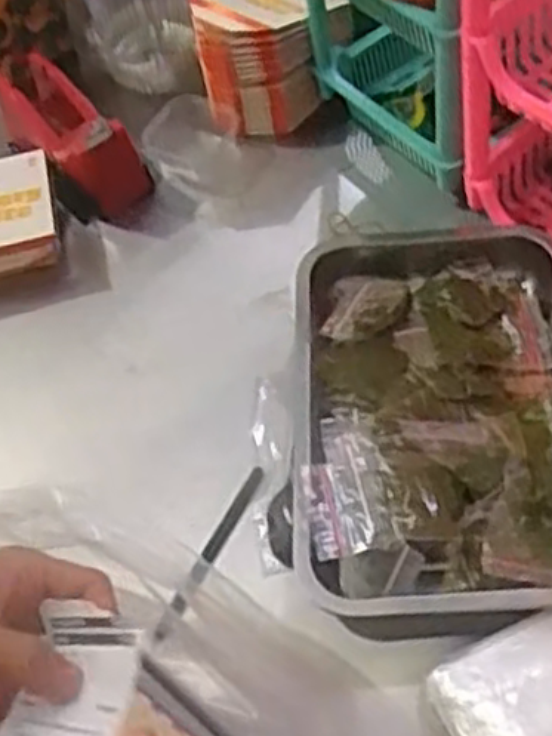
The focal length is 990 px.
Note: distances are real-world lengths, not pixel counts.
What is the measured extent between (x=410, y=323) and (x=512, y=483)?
171 millimetres

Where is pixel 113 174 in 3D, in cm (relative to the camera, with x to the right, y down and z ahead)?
(-14.8, -17.7, 90.8)

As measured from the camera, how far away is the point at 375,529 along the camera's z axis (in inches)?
26.13

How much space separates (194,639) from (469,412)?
253mm

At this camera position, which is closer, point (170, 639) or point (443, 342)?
point (170, 639)

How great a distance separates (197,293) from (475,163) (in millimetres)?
264

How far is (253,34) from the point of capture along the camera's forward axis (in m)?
0.872

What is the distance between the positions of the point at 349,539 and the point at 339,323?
188mm

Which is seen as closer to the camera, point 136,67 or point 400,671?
point 400,671

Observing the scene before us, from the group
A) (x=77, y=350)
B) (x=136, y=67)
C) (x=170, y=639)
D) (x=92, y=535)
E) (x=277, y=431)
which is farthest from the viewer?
(x=136, y=67)

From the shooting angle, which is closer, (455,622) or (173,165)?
(455,622)

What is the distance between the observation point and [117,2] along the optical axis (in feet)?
3.582

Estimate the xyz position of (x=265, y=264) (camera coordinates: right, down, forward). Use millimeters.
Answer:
(-10, -103, 984)

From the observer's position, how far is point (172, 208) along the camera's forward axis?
36.74 inches

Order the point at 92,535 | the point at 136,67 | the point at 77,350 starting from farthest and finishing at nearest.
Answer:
1. the point at 136,67
2. the point at 77,350
3. the point at 92,535

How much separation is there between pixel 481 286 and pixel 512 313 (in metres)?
0.035

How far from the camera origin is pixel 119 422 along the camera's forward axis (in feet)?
2.668

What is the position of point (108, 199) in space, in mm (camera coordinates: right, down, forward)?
(-156, -158, 928)

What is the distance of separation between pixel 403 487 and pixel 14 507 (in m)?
0.249

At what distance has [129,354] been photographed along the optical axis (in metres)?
0.843

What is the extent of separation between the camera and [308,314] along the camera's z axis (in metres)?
0.756

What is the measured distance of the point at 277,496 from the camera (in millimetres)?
728

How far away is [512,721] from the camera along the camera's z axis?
598mm
